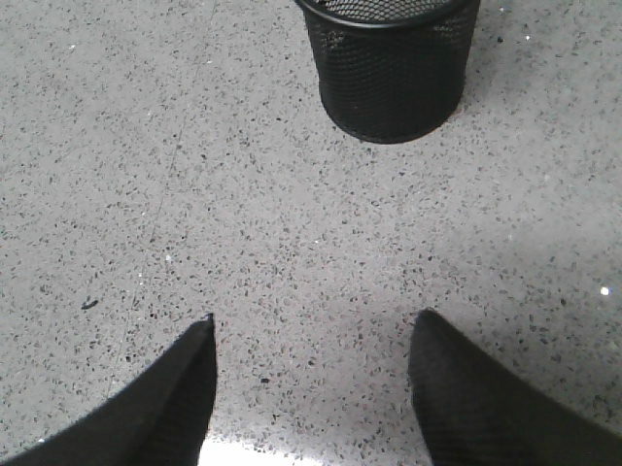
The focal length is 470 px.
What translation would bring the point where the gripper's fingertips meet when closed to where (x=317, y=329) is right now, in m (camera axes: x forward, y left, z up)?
(0.119, -0.001, -0.021)

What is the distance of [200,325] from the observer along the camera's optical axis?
0.358 feet

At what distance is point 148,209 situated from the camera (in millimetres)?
273

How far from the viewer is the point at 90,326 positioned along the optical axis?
255mm

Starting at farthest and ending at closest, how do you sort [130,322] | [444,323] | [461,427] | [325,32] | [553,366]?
[130,322], [553,366], [325,32], [444,323], [461,427]

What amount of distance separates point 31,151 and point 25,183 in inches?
0.84

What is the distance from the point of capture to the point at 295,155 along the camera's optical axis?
27.0cm

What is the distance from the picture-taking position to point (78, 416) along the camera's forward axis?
0.788 feet

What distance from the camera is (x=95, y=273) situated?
10.43 inches

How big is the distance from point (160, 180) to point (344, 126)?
0.111 meters

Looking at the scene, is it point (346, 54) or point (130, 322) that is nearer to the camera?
point (346, 54)

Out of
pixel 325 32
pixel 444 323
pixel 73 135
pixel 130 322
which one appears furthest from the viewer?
pixel 73 135

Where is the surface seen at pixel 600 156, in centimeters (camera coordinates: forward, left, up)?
(24.2, -14.4, 3.3)

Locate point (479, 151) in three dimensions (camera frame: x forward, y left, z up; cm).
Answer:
(25.3, -8.7, 3.8)

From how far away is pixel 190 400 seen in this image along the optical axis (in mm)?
91

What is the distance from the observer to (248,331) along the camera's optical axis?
24.1 centimetres

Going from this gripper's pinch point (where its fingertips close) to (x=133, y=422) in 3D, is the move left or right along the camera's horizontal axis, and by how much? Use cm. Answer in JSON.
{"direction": "left", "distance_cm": 2.8}

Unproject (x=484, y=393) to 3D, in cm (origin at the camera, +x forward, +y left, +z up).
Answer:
(7.7, -2.7, -2.8)

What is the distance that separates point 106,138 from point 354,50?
175mm

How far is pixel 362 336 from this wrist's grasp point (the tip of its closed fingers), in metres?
0.119

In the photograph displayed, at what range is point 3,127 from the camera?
31.0 centimetres

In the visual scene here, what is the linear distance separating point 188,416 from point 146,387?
1.1 cm

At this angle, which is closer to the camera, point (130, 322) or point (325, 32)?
point (325, 32)

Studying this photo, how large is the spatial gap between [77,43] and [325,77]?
193 millimetres

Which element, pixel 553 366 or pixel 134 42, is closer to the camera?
pixel 553 366

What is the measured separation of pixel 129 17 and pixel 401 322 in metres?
0.267

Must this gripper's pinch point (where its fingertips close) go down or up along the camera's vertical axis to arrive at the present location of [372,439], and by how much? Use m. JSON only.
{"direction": "down", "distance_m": 0.066}
